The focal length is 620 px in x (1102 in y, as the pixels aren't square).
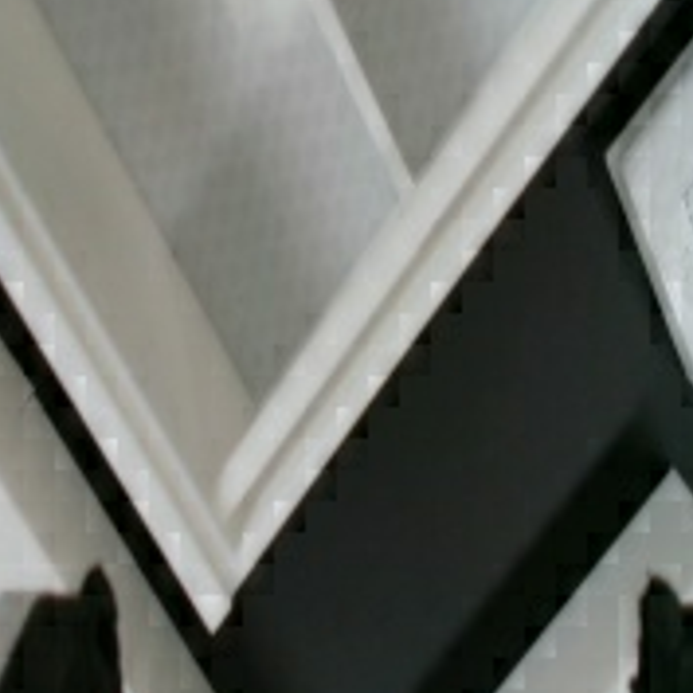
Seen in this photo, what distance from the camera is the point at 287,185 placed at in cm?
19.0

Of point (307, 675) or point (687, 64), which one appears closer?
point (687, 64)

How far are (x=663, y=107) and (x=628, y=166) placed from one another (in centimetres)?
1.4

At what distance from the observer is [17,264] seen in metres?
0.13

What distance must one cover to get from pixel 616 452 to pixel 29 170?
0.605 feet

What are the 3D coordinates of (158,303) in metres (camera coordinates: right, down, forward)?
(-0.052, -0.007, 0.171)

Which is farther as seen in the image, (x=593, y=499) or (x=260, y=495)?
(x=593, y=499)

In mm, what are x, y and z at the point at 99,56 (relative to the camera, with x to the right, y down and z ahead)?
(-73, -48, 181)

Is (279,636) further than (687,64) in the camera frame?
Yes

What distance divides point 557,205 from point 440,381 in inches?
1.92

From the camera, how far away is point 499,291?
0.657ft

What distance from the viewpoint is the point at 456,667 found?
22.5 cm

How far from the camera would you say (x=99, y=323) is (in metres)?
0.14

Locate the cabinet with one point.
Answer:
(252, 150)

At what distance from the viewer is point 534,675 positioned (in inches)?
8.56

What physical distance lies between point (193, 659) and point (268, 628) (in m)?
0.03

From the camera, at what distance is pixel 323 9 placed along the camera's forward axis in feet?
0.47

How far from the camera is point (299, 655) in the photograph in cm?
22.1
